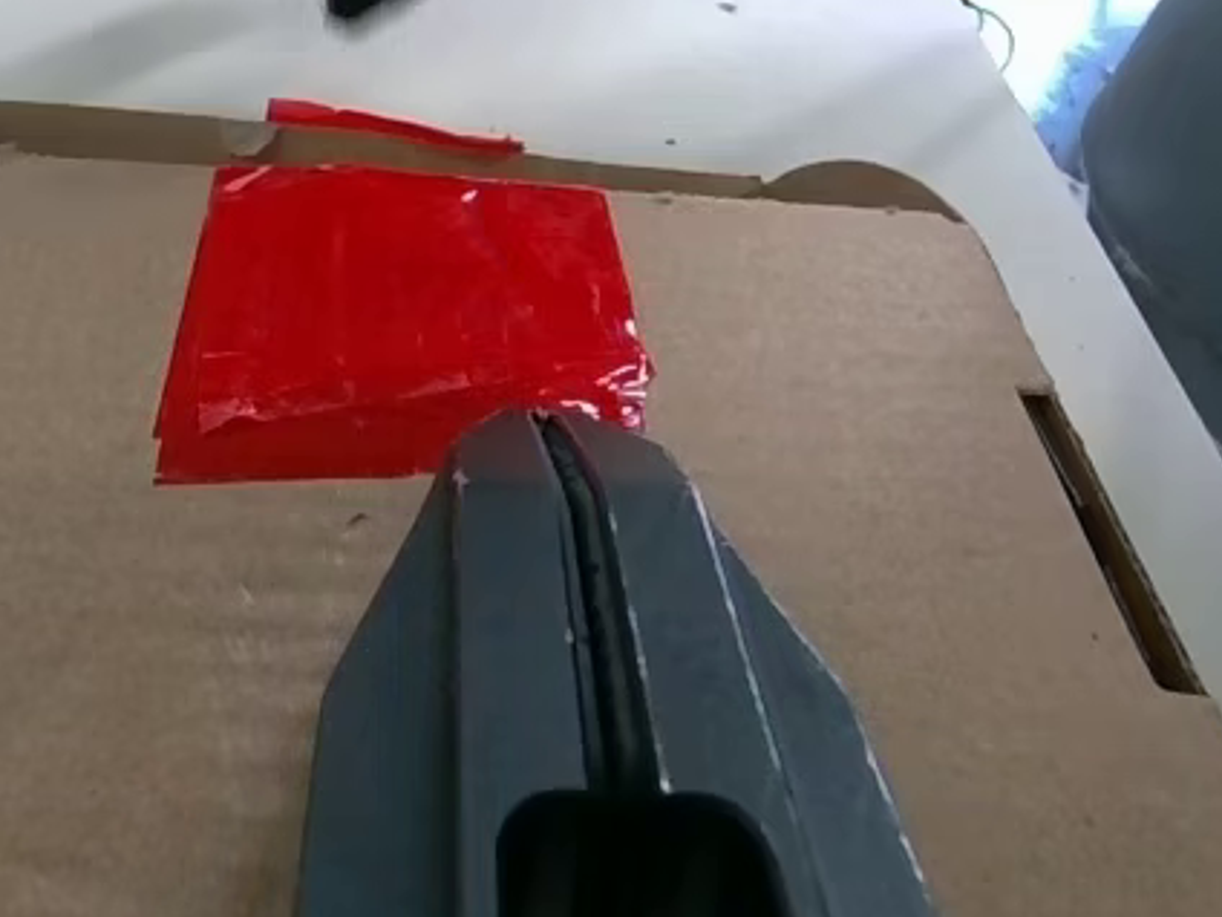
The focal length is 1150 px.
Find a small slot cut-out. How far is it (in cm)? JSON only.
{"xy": [1157, 641], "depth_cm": 10.7}
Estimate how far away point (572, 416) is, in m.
0.089
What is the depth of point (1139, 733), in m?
0.098
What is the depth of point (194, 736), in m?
0.087
